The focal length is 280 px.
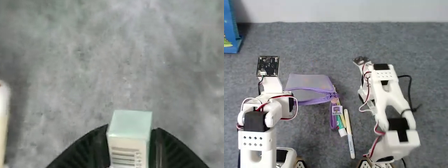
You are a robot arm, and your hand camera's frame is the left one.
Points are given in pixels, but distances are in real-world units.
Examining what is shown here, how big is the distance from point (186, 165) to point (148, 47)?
5.9 cm

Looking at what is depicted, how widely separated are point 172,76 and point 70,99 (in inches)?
2.19

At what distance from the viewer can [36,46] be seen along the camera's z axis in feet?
0.471

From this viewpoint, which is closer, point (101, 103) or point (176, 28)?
point (176, 28)

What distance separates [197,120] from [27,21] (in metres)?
0.098

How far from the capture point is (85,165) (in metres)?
0.104

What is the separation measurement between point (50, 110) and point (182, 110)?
7.1 cm

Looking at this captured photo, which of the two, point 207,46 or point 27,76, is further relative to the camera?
point 27,76

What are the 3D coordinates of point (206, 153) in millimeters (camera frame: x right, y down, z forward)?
(54, 40, 156)

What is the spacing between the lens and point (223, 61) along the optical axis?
13.1 cm

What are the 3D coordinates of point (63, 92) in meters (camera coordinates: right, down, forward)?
(-0.025, 0.004, 0.153)

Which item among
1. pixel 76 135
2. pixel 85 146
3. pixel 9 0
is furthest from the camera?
pixel 76 135

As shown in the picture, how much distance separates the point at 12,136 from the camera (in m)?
0.171

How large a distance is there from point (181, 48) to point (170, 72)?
13 mm

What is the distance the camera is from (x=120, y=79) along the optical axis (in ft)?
0.474

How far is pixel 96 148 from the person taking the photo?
0.116 metres

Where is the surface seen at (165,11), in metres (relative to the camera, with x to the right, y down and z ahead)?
(0.024, -0.033, 0.126)

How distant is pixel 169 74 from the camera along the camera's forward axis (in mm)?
139

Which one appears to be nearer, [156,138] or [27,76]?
[156,138]

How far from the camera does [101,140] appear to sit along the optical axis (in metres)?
0.119

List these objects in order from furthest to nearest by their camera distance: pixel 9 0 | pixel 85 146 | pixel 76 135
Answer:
1. pixel 76 135
2. pixel 9 0
3. pixel 85 146

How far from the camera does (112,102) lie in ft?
0.495
